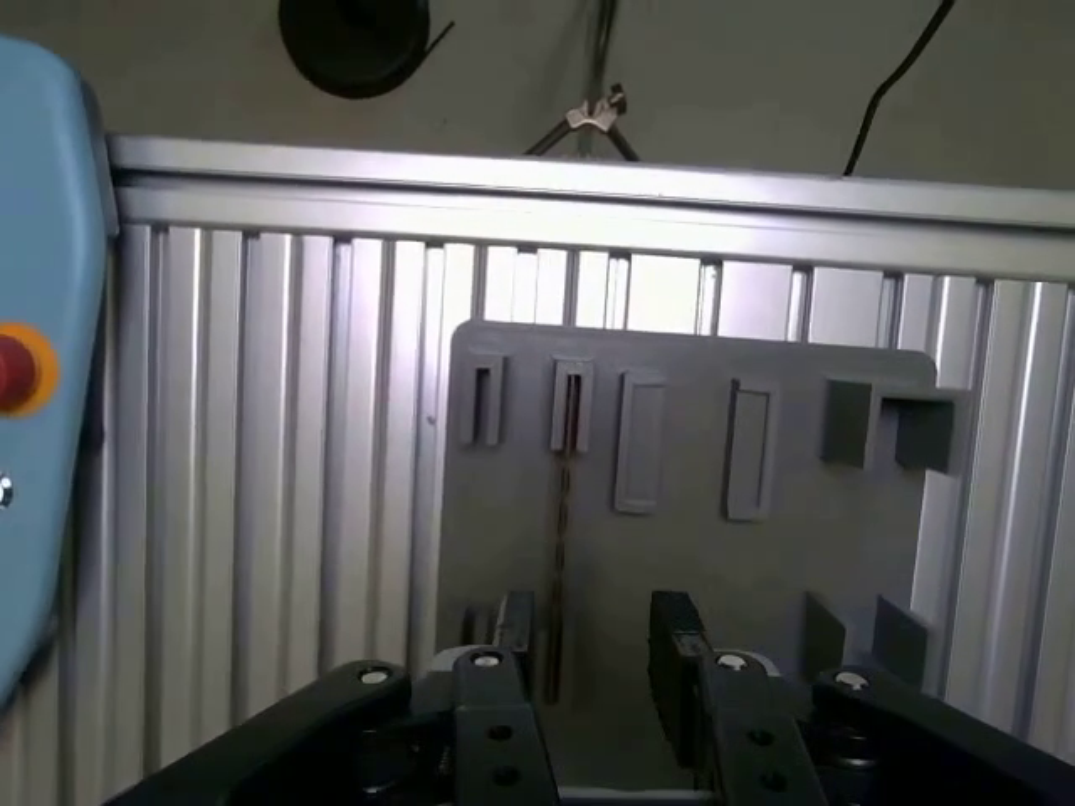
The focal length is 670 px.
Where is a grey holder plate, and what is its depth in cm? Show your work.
Pixel: (748, 477)
Edge pixels: (441, 547), (910, 578)
Span in pixels = √((910 − 441)² + (578 − 547)²) = 470 px
Real span ≈ 20.4 cm
Distance = focal length × real span / span in pixels = 670 × 20.4 / 470 = 29.1 cm
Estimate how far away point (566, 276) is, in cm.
28.4
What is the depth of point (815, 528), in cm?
28.4
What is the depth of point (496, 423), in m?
0.27
